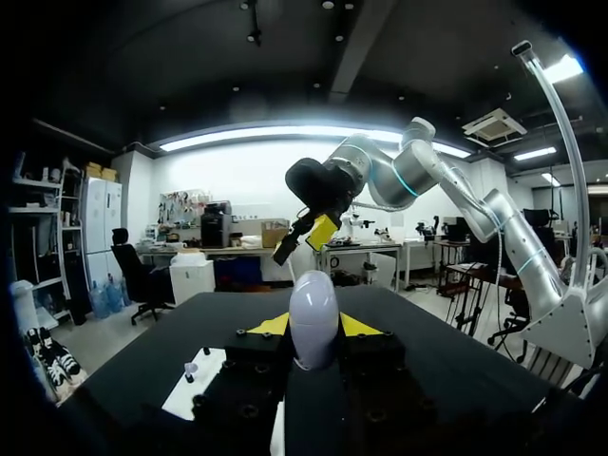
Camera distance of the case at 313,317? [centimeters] 8.3 cm
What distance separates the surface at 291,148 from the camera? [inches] 121.2 in
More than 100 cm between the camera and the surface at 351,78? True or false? true
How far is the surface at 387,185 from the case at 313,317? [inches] 15.0 in
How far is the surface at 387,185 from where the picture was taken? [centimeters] 40.1 cm
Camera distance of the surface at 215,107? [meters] 2.448 m
